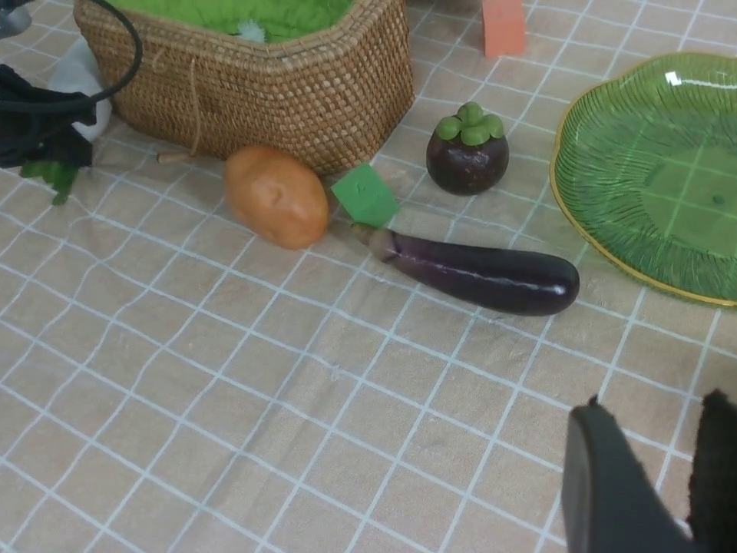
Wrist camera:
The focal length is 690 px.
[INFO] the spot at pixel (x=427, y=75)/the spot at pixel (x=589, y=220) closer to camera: The spot at pixel (x=589, y=220).
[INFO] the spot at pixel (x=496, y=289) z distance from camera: 18 in.
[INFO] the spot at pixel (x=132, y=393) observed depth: 19 in.
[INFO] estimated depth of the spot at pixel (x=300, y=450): 18 in.
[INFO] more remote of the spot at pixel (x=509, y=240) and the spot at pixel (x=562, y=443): The spot at pixel (x=509, y=240).
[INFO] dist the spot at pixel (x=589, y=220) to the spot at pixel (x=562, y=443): 7 in.
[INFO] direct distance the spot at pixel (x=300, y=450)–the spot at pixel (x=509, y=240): 9 in.
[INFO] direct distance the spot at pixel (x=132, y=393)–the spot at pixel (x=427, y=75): 15 in.
